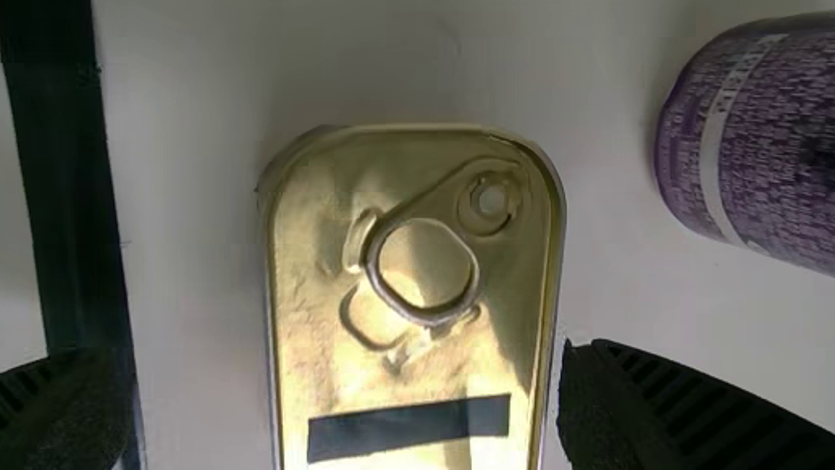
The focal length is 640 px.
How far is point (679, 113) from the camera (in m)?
0.156
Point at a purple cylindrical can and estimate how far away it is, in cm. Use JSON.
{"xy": [797, 146], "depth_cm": 12.4}
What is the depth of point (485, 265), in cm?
11.8
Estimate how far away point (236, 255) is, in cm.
15.6
